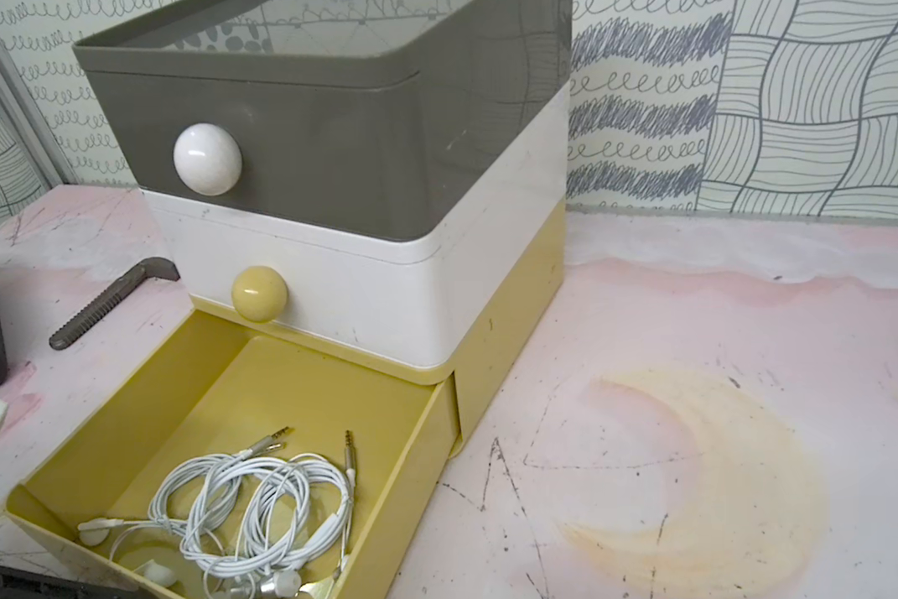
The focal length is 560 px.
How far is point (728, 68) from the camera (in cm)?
44.6
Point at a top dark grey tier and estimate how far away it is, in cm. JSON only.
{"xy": [376, 61], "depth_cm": 19.7}
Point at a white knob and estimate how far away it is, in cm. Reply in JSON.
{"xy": [208, 163], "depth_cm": 24.7}
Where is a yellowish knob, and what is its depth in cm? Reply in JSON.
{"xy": [258, 285], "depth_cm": 29.4}
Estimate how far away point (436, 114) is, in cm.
22.8
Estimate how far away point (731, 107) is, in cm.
46.3
